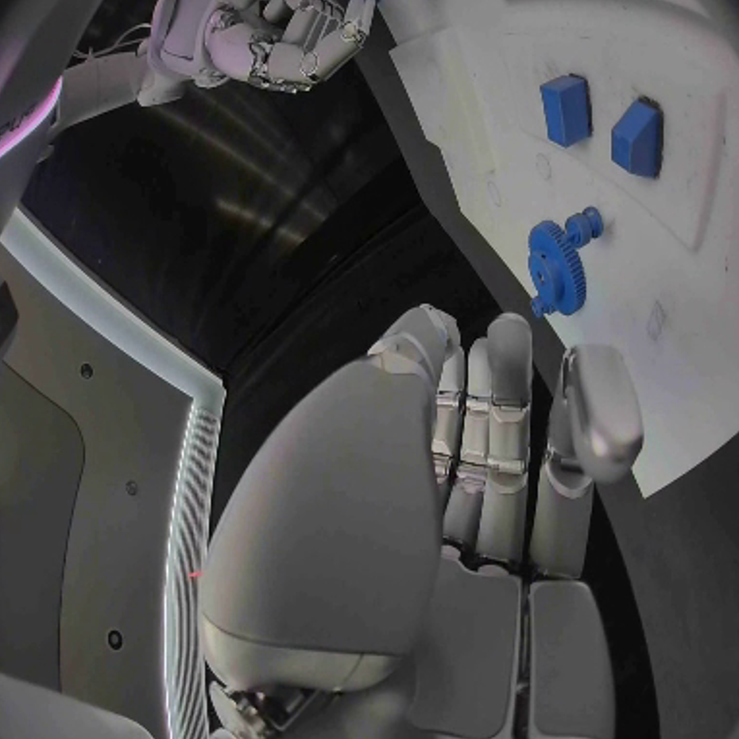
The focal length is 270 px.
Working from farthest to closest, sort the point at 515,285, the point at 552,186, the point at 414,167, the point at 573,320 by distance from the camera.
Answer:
the point at 414,167 → the point at 515,285 → the point at 573,320 → the point at 552,186

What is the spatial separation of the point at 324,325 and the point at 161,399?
977mm

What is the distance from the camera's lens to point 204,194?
0.876 meters

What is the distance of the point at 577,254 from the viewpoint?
126 mm

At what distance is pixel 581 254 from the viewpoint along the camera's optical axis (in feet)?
0.403

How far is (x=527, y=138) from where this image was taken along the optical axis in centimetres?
12.0

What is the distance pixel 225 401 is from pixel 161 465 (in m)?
0.529

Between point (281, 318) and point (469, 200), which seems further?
point (281, 318)

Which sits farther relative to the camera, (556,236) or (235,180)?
(235,180)

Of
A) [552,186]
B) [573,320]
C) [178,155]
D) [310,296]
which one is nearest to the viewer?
[552,186]

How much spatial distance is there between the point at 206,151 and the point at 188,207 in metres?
0.242

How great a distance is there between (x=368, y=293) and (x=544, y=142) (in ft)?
3.253

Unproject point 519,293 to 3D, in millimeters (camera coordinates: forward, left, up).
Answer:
(277, -181, 77)

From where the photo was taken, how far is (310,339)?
1.140 m

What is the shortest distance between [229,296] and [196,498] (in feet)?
2.953

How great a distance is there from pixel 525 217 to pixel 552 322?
83mm

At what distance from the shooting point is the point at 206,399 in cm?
139.8

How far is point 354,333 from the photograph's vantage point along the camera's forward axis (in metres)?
1.035

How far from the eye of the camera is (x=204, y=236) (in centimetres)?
99.7

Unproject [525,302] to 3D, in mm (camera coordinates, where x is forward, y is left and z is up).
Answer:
(272, -186, 67)

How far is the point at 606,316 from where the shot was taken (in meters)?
0.120

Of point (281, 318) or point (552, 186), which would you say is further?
point (281, 318)

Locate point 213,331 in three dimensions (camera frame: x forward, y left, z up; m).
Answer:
(1.355, 0.913, 0.190)
